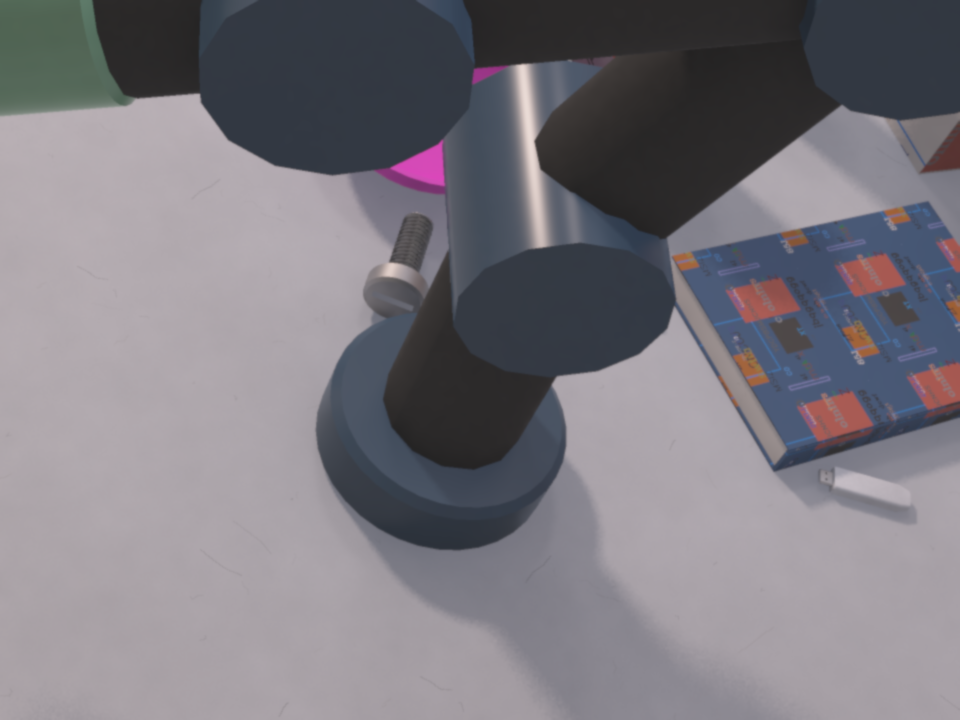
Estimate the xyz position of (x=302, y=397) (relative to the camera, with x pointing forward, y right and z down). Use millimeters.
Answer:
(870, -82, 17)

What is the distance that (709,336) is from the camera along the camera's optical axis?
0.958 m

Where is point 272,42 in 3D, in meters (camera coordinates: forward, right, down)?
(0.563, -0.062, -0.094)

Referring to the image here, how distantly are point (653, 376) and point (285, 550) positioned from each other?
8.78 inches

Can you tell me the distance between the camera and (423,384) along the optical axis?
801 millimetres

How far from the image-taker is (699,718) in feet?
2.746

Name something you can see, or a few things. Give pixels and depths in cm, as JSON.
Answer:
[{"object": "plug", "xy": [865, 489], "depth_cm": 93.5}]

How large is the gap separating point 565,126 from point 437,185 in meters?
0.232

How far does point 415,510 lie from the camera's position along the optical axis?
0.818 meters

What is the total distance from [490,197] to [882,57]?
0.533 ft

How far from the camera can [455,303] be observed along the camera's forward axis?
28.17 inches

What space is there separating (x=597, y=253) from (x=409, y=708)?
0.225m

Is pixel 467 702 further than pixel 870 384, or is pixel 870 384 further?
pixel 870 384

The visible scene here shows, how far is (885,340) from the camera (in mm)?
981

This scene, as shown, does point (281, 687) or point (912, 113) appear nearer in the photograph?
point (912, 113)

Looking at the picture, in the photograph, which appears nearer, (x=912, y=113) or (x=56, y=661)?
(x=912, y=113)

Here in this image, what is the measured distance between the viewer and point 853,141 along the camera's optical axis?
1.094 metres

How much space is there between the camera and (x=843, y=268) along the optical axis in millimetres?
1003
